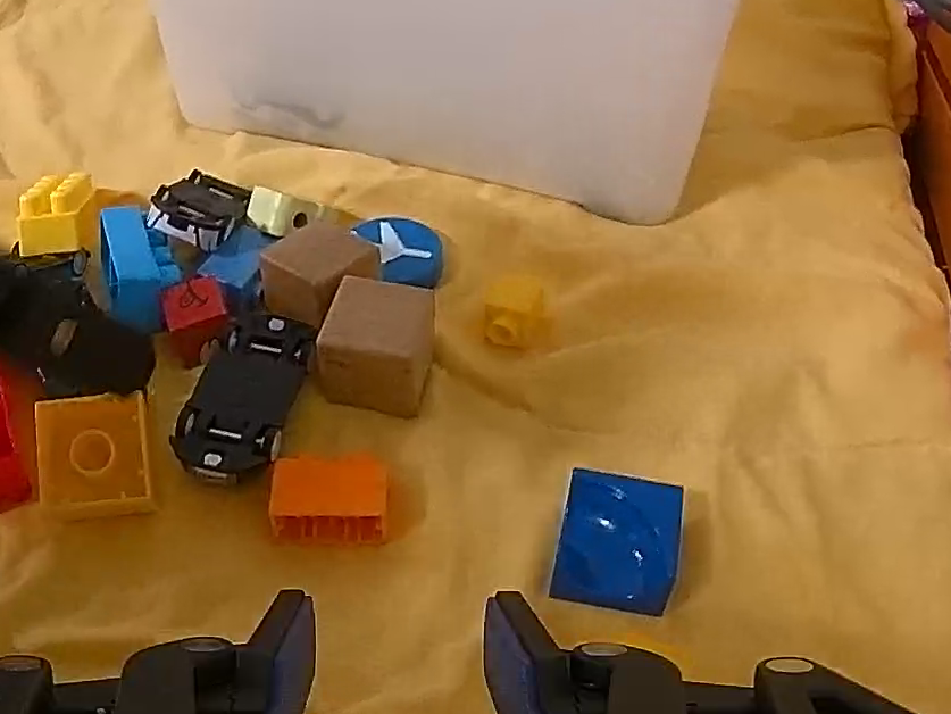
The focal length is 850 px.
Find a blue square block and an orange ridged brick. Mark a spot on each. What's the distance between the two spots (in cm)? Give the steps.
Blue square block: at (619, 542), depth ≈ 20.7 cm
Orange ridged brick: at (326, 501), depth ≈ 21.9 cm
Difference across the image ≈ 7.5 cm
Depth difference = 21.9 - 20.7 = 1.2 cm
Distance = sqrt(difference across the image^2 + depth difference^2) = sqrt(7.5^2 + 1.2^2) = 7.6 cm
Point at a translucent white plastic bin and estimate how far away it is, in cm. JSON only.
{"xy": [453, 23], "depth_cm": 28.3}
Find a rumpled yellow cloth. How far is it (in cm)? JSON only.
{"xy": [726, 353], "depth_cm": 26.6}
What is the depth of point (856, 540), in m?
0.218
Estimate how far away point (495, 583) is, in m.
0.216
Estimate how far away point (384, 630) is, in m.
0.207
